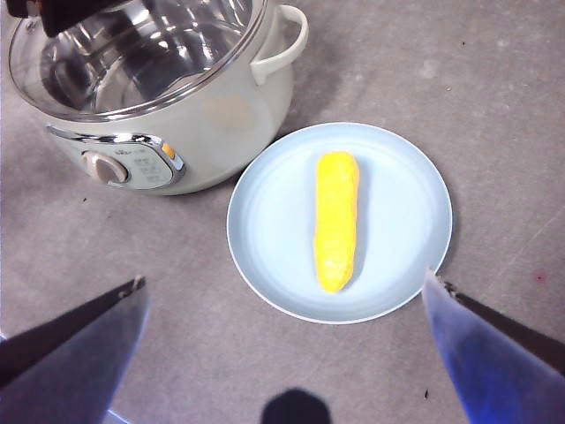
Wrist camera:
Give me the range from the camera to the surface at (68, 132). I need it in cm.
Depth: 32.7 cm.
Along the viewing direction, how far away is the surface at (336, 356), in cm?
8.2 cm.
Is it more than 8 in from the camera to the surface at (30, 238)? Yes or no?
Yes
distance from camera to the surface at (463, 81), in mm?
It's roughly 429 mm from the lens.
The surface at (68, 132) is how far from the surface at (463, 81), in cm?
~38.9 cm
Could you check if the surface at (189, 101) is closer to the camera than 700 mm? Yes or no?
Yes
